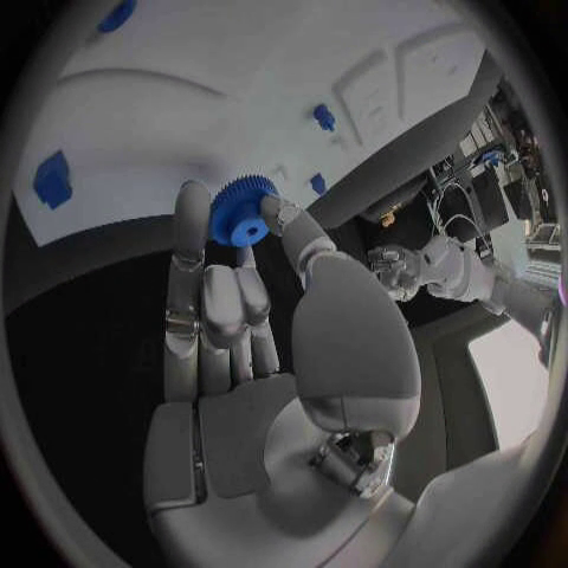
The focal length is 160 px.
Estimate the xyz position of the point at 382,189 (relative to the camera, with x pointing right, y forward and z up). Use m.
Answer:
(0.341, 0.434, 0.249)

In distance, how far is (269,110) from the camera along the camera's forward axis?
0.291 feet

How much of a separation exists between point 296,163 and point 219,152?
94 mm

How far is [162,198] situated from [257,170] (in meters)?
0.091

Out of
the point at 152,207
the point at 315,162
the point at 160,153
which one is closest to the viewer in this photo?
the point at 160,153

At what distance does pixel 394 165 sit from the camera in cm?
28.0

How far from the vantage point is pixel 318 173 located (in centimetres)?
20.3

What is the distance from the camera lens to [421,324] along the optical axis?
227.4 centimetres

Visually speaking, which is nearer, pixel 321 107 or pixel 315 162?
pixel 321 107

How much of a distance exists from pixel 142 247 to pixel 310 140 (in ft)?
0.698

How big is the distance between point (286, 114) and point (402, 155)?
329mm

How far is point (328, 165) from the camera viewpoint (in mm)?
192

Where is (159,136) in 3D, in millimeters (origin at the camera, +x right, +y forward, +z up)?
(-72, 63, 70)

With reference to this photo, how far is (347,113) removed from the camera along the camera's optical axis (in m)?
0.112

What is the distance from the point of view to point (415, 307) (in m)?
2.363

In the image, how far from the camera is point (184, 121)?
0.066 m

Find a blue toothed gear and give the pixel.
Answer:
(243, 213)

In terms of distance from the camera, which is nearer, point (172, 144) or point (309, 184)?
point (172, 144)
